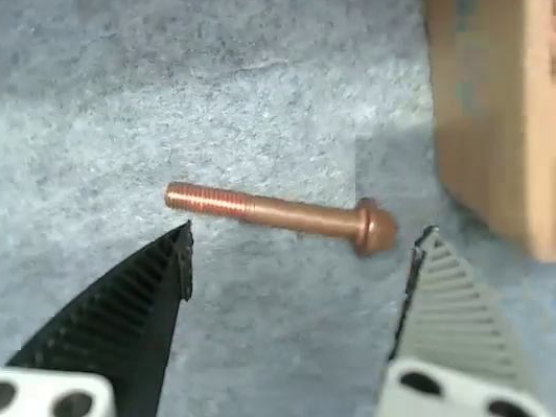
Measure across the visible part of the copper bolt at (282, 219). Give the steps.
Real size ≈ 7.3 cm
Opposite edges: (181, 210), (397, 230)
Apparent size = √((397 − 181)² + (230 − 210)²) = 217 px
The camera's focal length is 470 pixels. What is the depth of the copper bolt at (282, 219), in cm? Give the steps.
Distance from the camera = focal length × real size / apparent size = 470 × 7.3 / 217 = 15.8 cm
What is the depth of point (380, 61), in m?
0.145
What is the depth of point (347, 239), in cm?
16.5
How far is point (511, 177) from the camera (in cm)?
10.7
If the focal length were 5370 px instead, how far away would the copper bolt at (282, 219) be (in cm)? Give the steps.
Distance from the camera = focal length × real size / apparent size = 5370 × 7.3 / 217 = 180.6 cm
